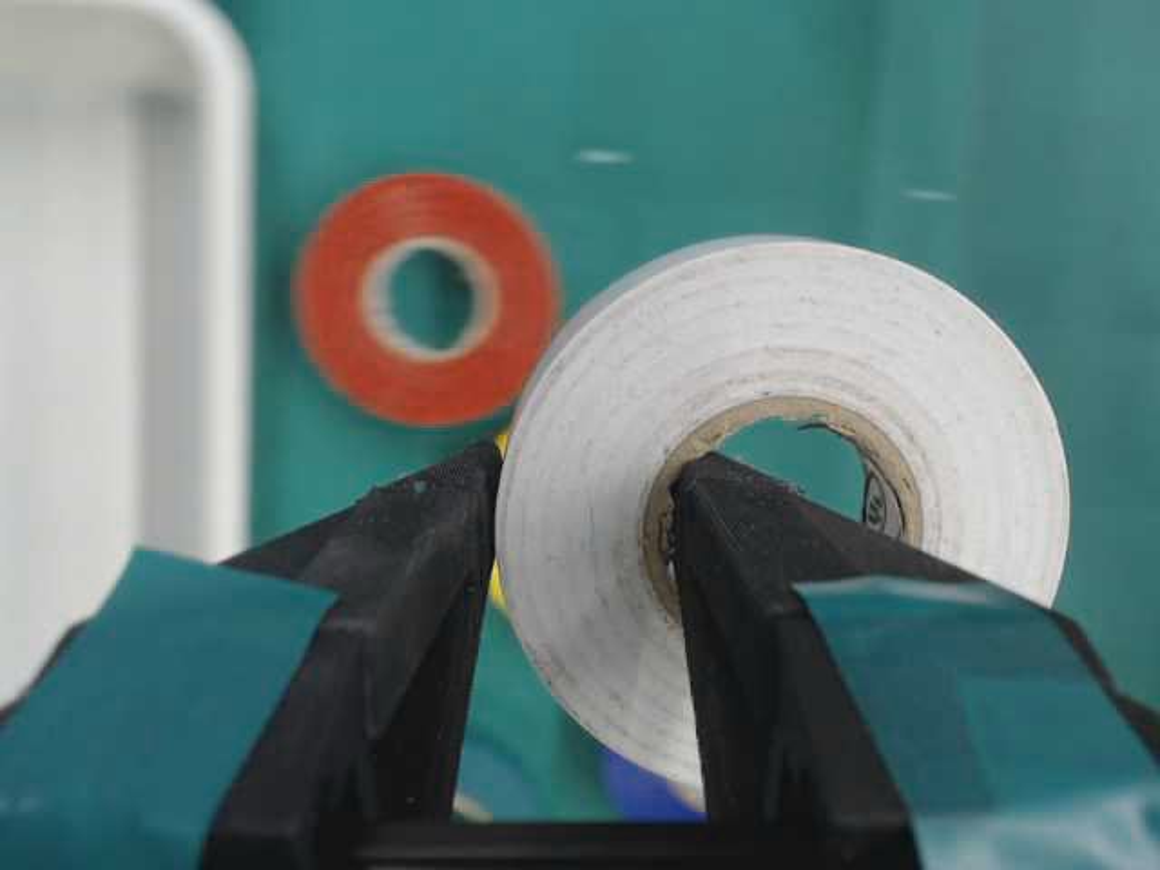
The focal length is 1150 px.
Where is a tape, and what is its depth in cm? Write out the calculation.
Location: (396, 379)
Opposite edges: (298, 299), (557, 299)
Size in the image = 557 - 298 = 259 px
Physical size: about 7.7 cm
Distance = focal length * physical size / size in the image = 1150 * 7.7 / 259 = 34.2 cm
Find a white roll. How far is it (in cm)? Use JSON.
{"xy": [731, 334], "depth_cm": 14.3}
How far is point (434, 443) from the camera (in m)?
0.368
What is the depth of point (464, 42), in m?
0.356
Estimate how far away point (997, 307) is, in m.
0.376
